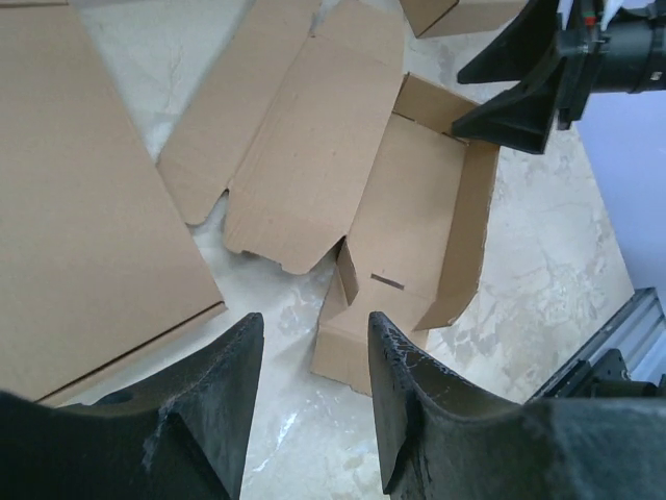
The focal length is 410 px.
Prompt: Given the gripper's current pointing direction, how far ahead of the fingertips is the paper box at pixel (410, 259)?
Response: roughly 17.2 cm

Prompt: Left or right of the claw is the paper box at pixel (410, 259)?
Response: right

